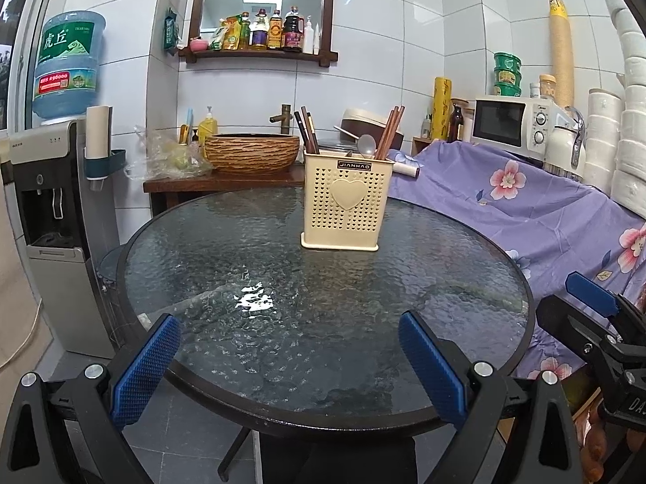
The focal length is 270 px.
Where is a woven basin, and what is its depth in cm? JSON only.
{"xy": [232, 153], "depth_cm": 92.1}
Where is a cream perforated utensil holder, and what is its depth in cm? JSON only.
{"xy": [346, 190], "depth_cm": 41.4}
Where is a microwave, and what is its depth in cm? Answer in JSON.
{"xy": [501, 128], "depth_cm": 82.1}
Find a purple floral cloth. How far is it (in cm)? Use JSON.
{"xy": [513, 216], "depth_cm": 66.9}
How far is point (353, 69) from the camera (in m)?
1.21
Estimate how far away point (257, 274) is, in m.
0.38
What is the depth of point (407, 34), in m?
1.13
